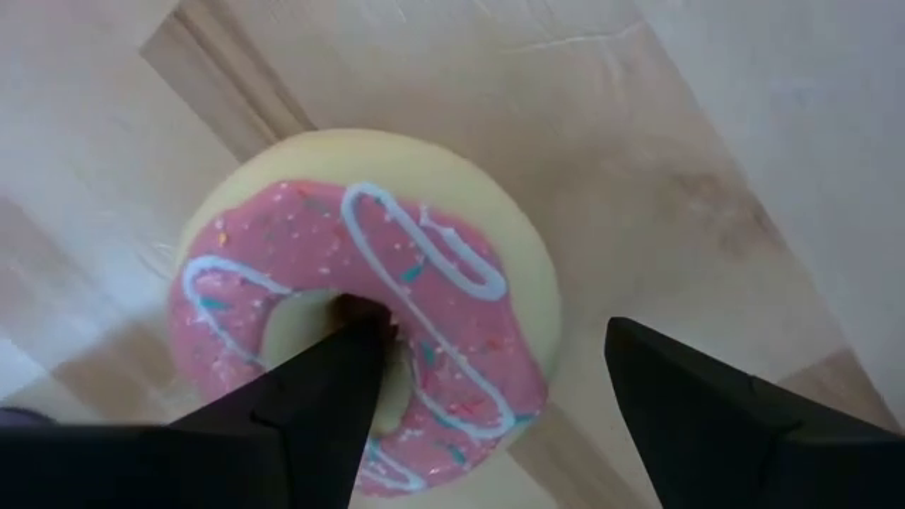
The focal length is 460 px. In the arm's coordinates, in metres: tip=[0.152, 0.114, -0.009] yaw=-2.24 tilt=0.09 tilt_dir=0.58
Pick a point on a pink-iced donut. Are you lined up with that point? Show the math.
Pink-iced donut: at (439, 308)
Spot straight below the gripper: (497, 334)
Error right in the picture ≈ -0.011 m
Error up in the picture ≈ 0.017 m
Picture right, in the arm's axes = (cos(yaw), sin(yaw)) = (cos(-2.24), sin(-2.24)) = (-0.620, -0.784)
Picture up, in the arm's axes = (-sin(yaw), cos(yaw)) = (0.784, -0.620)
Move = error right × picture right + error up × picture up = -0.011 × (-0.620, -0.784) + 0.017 × (0.784, -0.620) = (0.020, -0.002) m
Target = tip + move = (0.152, 0.114) + (0.020, -0.002) = (0.172, 0.112) m
Distance to move = √(0.020² + (-0.002)²) = 0.02010 m
Lined up (within 0.02 m)? 0.02010 ≥ 0.02, so no
